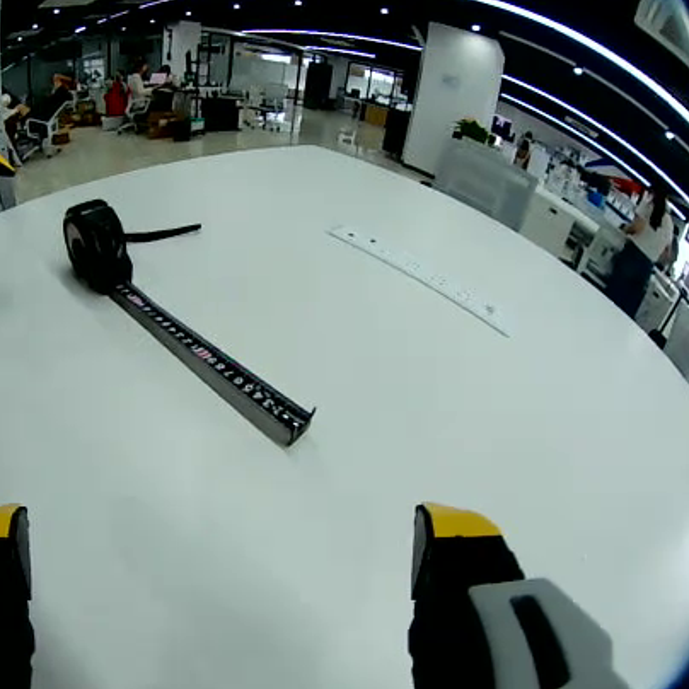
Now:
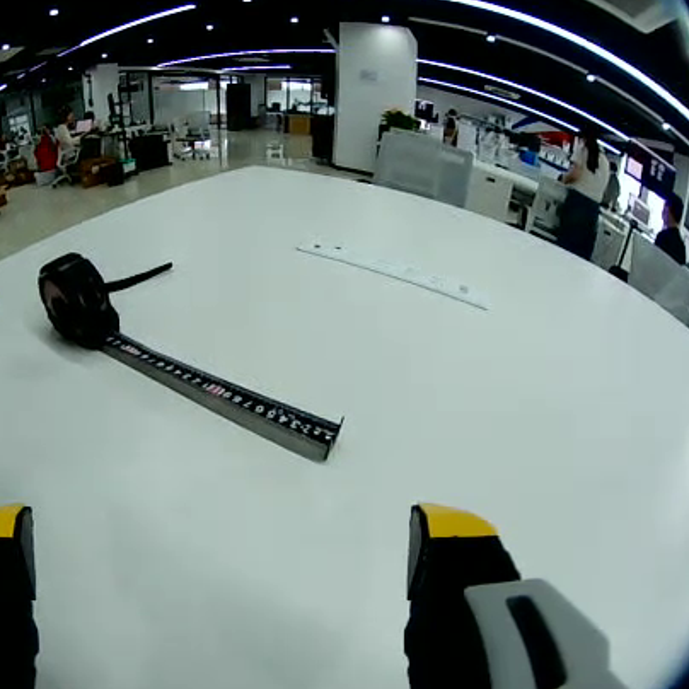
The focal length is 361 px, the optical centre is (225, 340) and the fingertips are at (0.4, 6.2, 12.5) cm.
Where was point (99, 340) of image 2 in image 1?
[110, 286]
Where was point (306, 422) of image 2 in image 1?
[279, 403]
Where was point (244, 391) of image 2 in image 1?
[229, 360]
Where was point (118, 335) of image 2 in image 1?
[128, 284]
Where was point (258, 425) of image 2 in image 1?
[233, 397]
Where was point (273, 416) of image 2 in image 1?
[249, 391]
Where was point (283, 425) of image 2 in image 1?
[257, 402]
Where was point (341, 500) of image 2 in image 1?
[312, 493]
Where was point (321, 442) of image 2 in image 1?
[287, 426]
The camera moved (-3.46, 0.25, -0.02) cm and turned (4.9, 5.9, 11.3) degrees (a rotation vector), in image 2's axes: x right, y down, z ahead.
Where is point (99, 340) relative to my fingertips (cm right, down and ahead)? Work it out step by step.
Same point in image 1: (110, 286)
Lens distortion: small
Without the rotation = (110, 286) rotated by (-4.9, -5.9, -11.3) degrees = (63, 344)
Parallax in x = 63 − 99 = -36 px
Pixels from centre = 63 − 225 = -162 px
Depth = (focal length × move right − pixels from centre × move ahead) / parallax = (361 × (-3.46) − (-162) × (-0.02)) / (-36) = (-1249.06 − 3.24) / (-36) = -1252.3 / (-36) = 34.8 cm
Right of the camera ≈ -12.6 cm
Down from the camera ≈ 0.0 cm
Offset = (right, down, depth) − fingertips = (-12.6, 0.0, 34.8) − (0.4, 6.2, 12.5) = (-13.0, -6.2, 22.3) cm
If I closed now, would that point be between the fingertips? no
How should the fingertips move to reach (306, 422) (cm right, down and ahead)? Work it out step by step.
Same point in image 1: (279, 403)
Lens distortion: small
Without the rotation = (279, 403) rotated by (-4.9, -5.9, -11.3) degrees = (257, 426)
Parallax in x = 257 − 306 = -49 px
Pixels from centre = 257 − 225 = 32 px
Depth = (focal length × move right − pixels from centre × move ahead) / parallax = (361 × (-3.46) − 32 × (-0.02)) / (-49) = (-1249.06 − (-0.64)) / (-49) = -1248.42 / (-49) = 25.5 cm
Right of the camera ≈ 5.9 cm
Down from the camera ≈ 6.0 cm
Offset = (right, down, depth) − fingertips = (5.9, 6.0, 25.5) − (0.4, 6.2, 12.5) = (5.5, -0.2, 13.0) cm
If I closed now, would that point be between the fingertips? no
